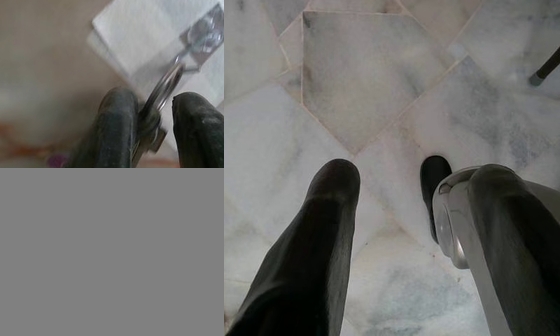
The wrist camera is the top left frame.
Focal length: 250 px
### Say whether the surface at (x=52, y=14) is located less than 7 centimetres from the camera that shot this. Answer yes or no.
no

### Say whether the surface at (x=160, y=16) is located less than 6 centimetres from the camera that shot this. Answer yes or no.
no

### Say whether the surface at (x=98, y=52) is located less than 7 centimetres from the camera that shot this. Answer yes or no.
no

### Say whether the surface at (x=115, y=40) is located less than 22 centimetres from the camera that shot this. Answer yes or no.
yes

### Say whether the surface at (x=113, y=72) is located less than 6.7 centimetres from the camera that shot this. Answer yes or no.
no

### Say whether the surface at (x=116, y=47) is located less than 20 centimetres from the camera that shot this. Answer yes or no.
yes

